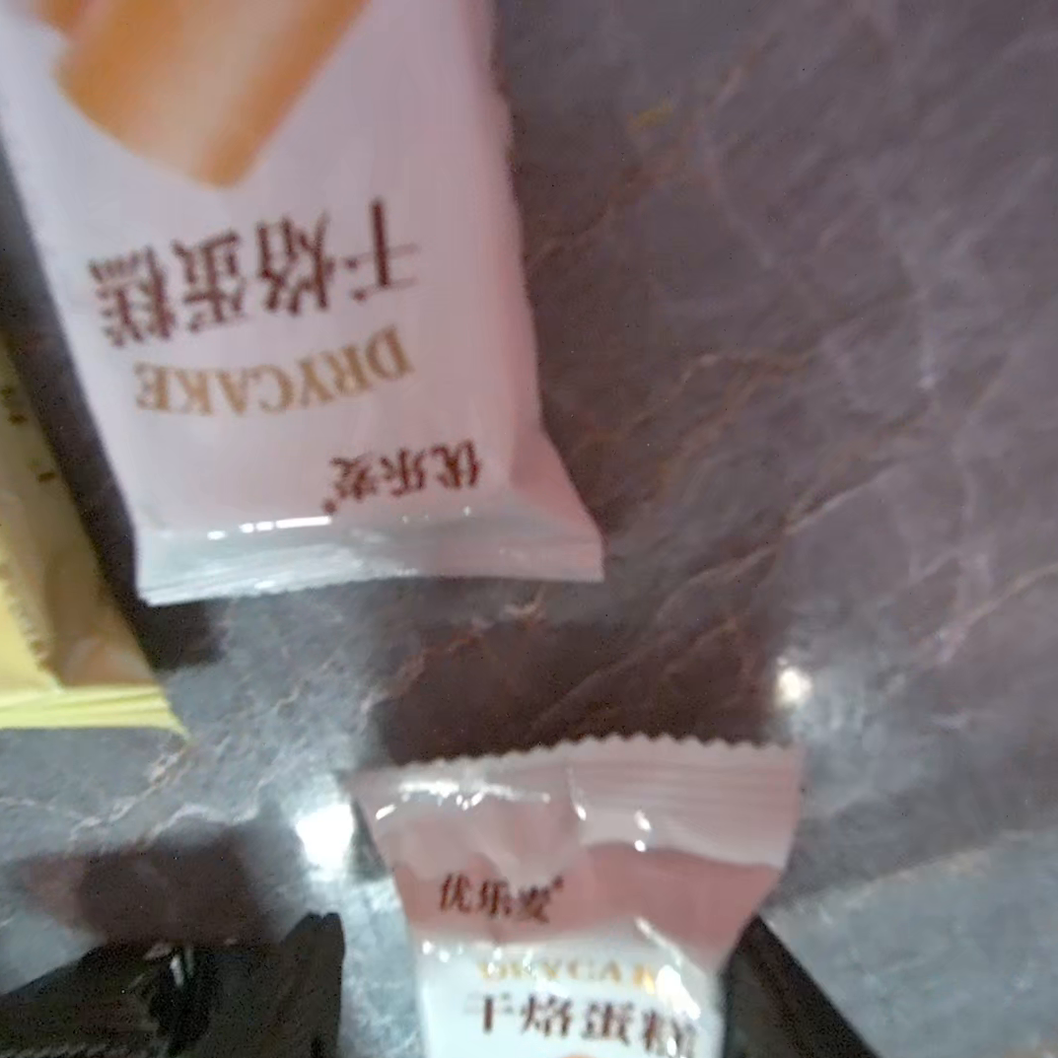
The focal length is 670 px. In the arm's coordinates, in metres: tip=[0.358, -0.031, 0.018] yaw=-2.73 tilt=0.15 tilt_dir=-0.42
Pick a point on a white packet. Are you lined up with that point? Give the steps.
White packet: pixel (257, 158)
Spot straight below the gripper: (522, 959)
Gap right in the picture ≈ -0.022 m
Gap up in the picture ≈ 0.092 m
Picture right, in the arm's axes = (cos(yaw), sin(yaw)) = (cos(-2.73), sin(-2.73)) = (-0.916, -0.400)
Picture up, in the arm's axes = (-sin(yaw), cos(yaw)) = (0.400, -0.916)
Move = gap right * picture right + gap up * picture up = -0.022 * (-0.916, -0.400) + 0.092 * (0.400, -0.916) = (0.057, -0.075) m
Goal = tip + move = (0.358, -0.031) + (0.057, -0.075) = (0.415, -0.106) m
Distance to move = sqrt(0.057^2 + (-0.075)^2) = 0.094 m
Lined up (within 0.02 m)? 0.094 >= 0.02, so no
